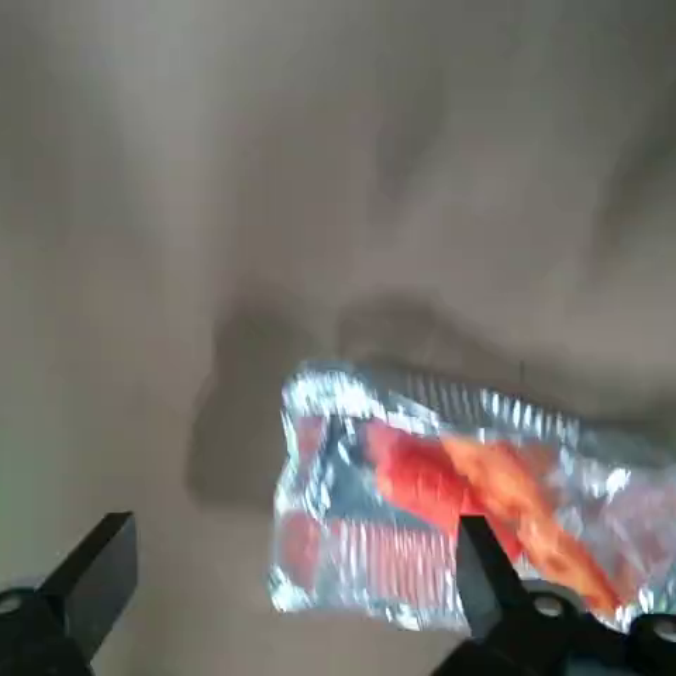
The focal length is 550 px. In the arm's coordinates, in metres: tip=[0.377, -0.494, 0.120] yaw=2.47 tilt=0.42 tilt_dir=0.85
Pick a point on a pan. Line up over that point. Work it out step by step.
Pan: at (404, 559)
Going straight down, the gripper lands at: (315, 368)
Offset right in the picture ≈ 0.045 m
Offset up in the picture ≈ -0.140 m
Picture right, in the arm's axes = (cos(yaw), sin(yaw)) = (cos(2.47), sin(2.47)) = (-0.783, 0.622)
Picture up, in the arm's axes = (-sin(yaw), cos(yaw)) = (-0.622, -0.783)
Move = offset right * picture right + offset up * picture up = 0.045 * (-0.783, 0.622) + (-0.140) * (-0.622, -0.783) = (0.052, 0.138) m
New position = tip + move = (0.377, -0.494) + (0.052, 0.138) = (0.429, -0.356) m
Length of the move = sqrt(0.052^2 + 0.138^2) = 0.147 m
Lined up already (within 0.02 m)? 0.147 >= 0.02, so no
